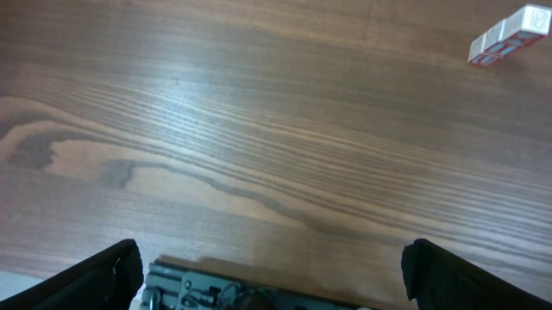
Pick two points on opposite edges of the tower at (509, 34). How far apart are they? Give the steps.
Physical size: about 4.1 cm
Endpoints: (500, 20), (518, 48)
Size in the image = sqrt((518 - 500)^2 + (48 - 20)^2) = 33 px
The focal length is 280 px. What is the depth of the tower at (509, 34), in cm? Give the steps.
Distance from the camera = focal length * physical size / size in the image = 280 * 4.1 / 33 = 34.8 cm
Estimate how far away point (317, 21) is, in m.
0.416
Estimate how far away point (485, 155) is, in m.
0.387
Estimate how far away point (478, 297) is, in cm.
6.5
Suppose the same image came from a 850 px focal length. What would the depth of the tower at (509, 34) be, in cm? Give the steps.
Distance from the camera = focal length * physical size / size in the image = 850 * 4.1 / 33 = 105.6 cm
